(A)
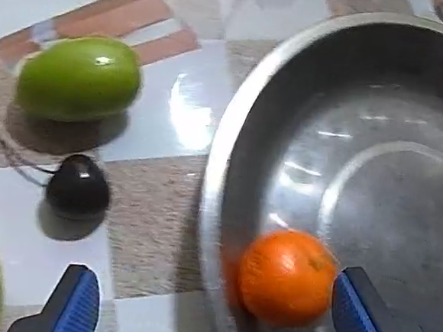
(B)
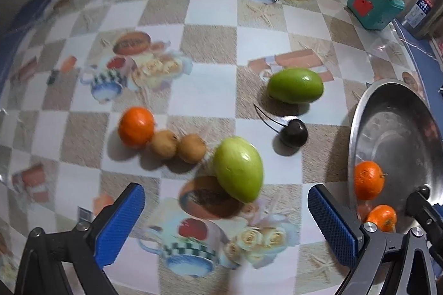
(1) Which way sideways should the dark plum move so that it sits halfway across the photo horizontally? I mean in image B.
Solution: Left
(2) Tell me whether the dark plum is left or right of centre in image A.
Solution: Left
